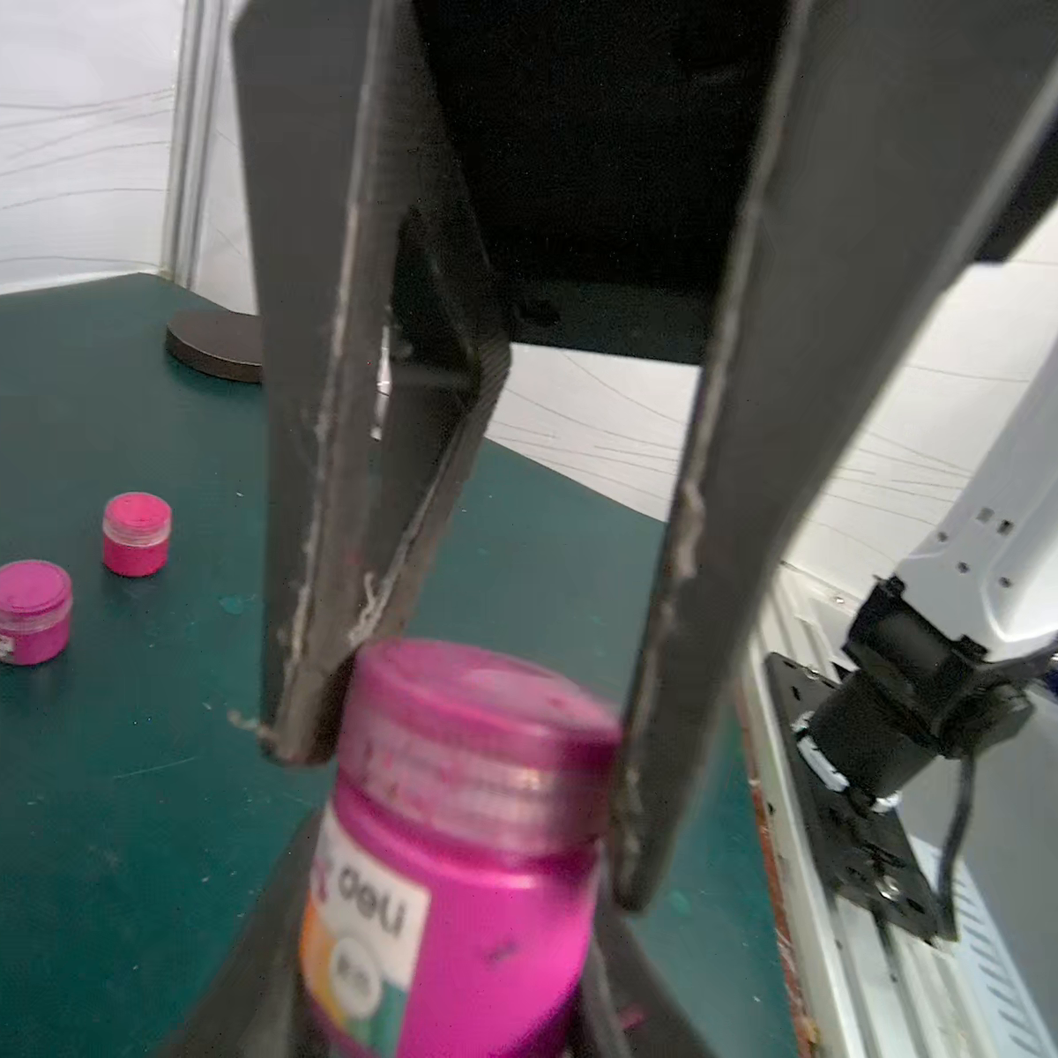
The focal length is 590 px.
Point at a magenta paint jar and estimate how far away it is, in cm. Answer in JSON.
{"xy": [455, 865], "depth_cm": 6.0}
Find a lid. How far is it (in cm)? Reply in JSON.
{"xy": [137, 516], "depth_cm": 33.1}
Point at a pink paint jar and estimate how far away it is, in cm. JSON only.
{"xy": [26, 589], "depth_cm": 26.6}
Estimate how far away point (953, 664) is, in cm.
34.0
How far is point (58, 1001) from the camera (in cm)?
19.2
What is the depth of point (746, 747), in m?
0.414
